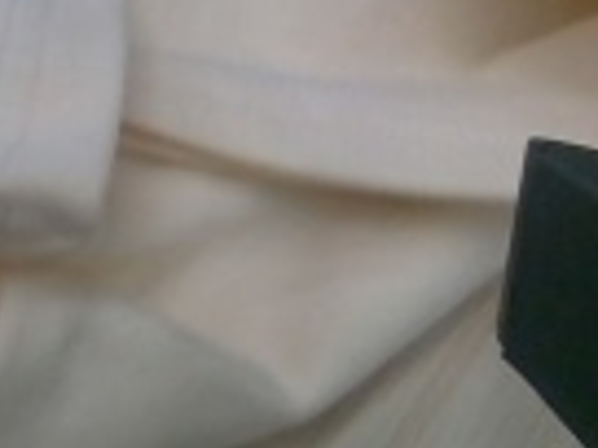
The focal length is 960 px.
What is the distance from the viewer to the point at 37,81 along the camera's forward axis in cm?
12.8

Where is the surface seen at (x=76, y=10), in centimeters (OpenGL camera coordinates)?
(-3.4, 3.3, -14.3)

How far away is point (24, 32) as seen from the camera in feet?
0.452

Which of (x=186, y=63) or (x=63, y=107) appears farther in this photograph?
(x=186, y=63)

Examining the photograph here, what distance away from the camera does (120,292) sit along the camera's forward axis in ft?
0.430

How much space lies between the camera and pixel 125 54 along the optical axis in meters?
0.136

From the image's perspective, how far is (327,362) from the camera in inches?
5.47

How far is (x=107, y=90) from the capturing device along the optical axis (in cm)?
12.7

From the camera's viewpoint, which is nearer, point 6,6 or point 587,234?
point 587,234

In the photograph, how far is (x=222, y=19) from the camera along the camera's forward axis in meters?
0.167

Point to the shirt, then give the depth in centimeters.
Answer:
(2, 50), 13.3 centimeters

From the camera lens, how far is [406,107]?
0.155 m

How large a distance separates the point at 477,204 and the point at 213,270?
0.040 metres

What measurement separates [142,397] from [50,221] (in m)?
0.027

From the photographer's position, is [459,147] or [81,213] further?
[459,147]

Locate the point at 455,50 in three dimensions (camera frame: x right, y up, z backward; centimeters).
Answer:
(2.6, 3.1, -17.6)

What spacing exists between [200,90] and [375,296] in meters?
0.040

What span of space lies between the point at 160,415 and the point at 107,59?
5.0cm
